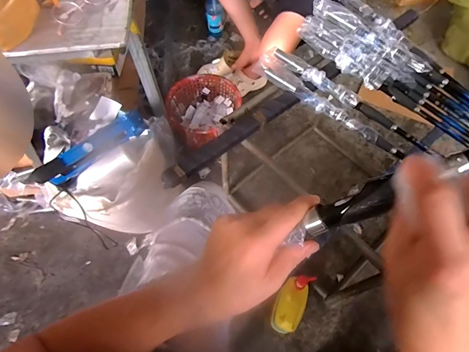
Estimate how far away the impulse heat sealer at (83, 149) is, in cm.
85.6
